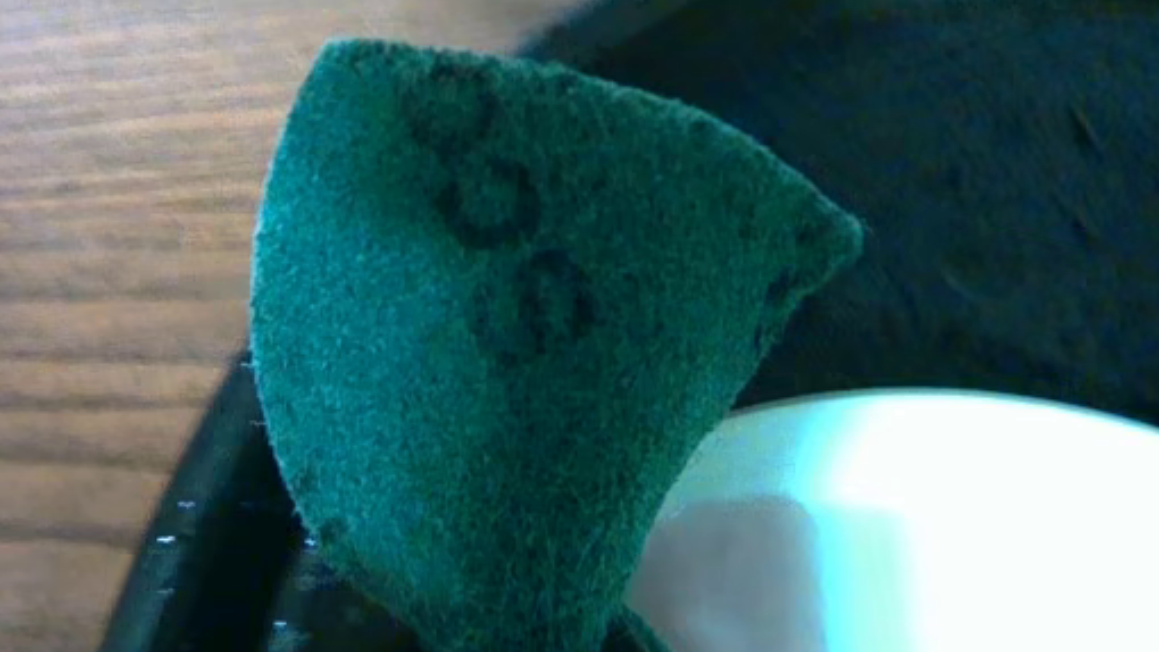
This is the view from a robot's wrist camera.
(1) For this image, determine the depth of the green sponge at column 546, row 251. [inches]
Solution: 2.6 inches.
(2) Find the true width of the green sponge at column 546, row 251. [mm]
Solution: 47 millimetres.
